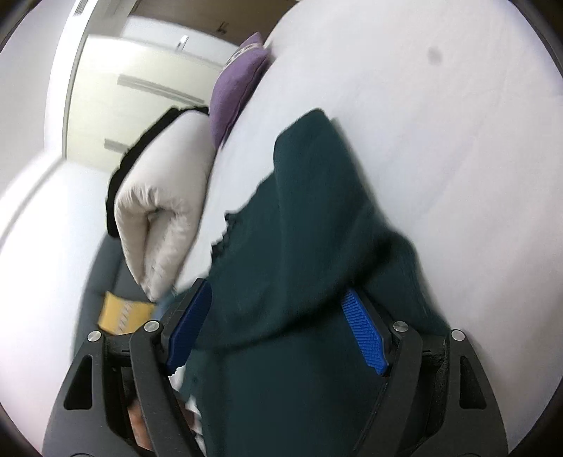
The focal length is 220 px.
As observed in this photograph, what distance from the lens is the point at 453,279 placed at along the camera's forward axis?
0.086 metres

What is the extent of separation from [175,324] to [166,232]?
0.938 m

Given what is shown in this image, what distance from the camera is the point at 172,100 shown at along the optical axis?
6.346ft

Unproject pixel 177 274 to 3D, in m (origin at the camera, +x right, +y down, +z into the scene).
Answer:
(-0.541, 0.244, 1.062)

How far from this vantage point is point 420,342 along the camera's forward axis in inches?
2.46

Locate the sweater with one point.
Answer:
(310, 229)

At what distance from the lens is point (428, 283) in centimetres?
10.0

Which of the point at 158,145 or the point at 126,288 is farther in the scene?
the point at 126,288

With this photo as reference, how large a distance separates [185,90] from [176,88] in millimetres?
115

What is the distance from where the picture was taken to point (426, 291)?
0.099 metres

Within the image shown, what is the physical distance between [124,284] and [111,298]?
0.845ft

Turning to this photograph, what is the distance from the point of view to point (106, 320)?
1.173 meters

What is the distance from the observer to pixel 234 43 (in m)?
1.830

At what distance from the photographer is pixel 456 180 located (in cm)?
9.4

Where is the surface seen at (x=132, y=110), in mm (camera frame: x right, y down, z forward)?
(-1699, -1377, 1837)

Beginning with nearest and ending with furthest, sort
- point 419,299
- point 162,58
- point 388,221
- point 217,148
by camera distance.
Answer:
1. point 419,299
2. point 388,221
3. point 217,148
4. point 162,58

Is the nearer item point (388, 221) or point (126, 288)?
point (388, 221)

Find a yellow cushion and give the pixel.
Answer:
(123, 313)
